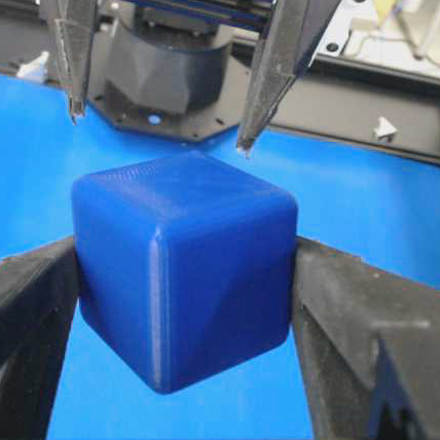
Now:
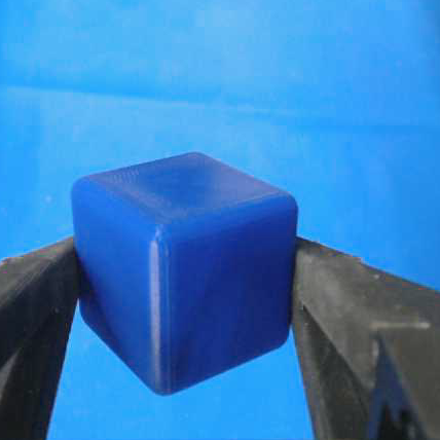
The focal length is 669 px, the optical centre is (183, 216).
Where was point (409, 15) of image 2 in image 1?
[389, 257]
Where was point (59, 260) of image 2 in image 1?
on the gripper
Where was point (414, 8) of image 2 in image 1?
[394, 251]
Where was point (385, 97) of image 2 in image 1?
hidden
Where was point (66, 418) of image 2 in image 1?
out of view
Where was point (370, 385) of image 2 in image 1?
on the gripper
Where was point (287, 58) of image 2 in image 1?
hidden
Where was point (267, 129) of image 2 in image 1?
hidden
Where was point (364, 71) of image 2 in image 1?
hidden
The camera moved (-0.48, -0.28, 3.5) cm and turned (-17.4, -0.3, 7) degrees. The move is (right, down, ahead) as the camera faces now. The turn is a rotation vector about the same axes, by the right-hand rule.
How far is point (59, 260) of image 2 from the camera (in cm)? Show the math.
Same point in image 1: it moves with the camera, so can't triangulate
Depth ≈ 13.4 cm
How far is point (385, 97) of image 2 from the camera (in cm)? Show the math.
Same point in image 1: hidden, so can't triangulate
Depth ≈ 53.0 cm
